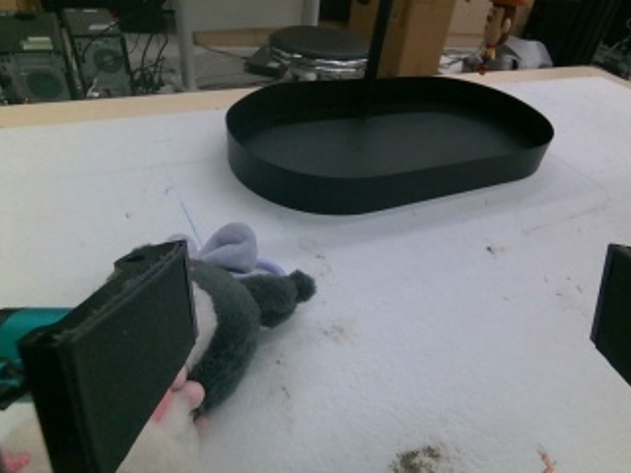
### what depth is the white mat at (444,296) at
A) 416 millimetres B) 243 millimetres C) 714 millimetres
B

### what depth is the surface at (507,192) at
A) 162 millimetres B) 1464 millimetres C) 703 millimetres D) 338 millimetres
D

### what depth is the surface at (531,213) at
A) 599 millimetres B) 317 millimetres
B

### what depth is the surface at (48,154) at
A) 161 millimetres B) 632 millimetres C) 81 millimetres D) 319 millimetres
D

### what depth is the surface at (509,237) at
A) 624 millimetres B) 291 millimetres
B

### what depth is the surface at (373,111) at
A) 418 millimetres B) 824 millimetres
A

